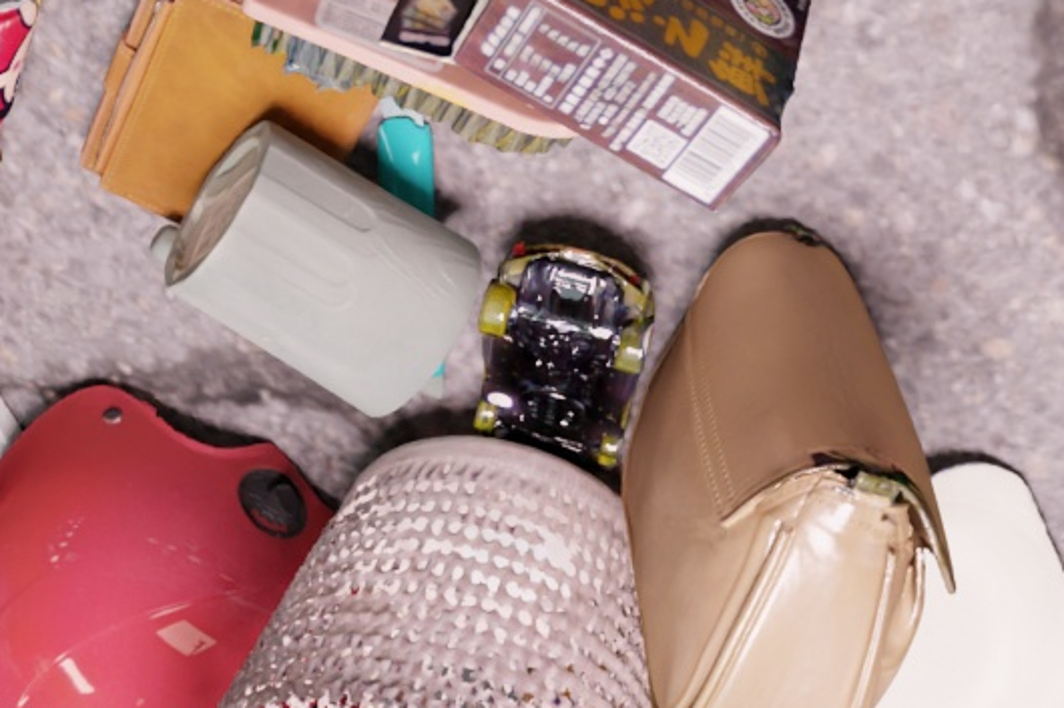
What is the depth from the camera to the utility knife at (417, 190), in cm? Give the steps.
Edges: (417, 114), (432, 387)
True size parallel to the image plane: about 11.8 cm
Size in the image = sqrt((432 - 417)^2 + (387 - 114)^2) = 273 px
Focal length: about 1840 px
Depth = focal length * true size / size in the image = 1840 * 11.8 / 273 = 79.5 cm
